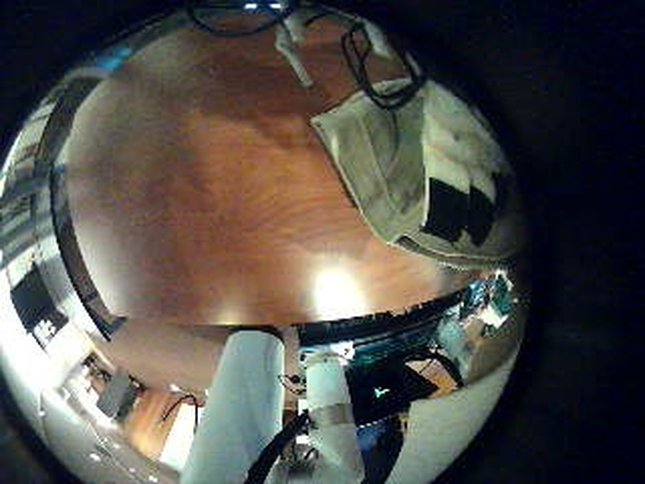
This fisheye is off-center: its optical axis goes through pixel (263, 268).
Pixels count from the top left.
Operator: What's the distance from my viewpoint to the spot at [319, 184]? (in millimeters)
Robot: Roughly 131 mm from the viewpoint.
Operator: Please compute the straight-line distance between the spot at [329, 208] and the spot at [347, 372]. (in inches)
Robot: It's about 18 in.
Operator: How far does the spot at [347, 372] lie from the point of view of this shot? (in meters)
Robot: I'd say 0.35 m.
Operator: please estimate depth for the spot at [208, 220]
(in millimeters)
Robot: The spot at [208, 220] sits about 159 mm away.
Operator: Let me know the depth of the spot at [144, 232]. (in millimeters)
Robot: That's 173 mm.
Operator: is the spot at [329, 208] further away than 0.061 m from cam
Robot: Yes.
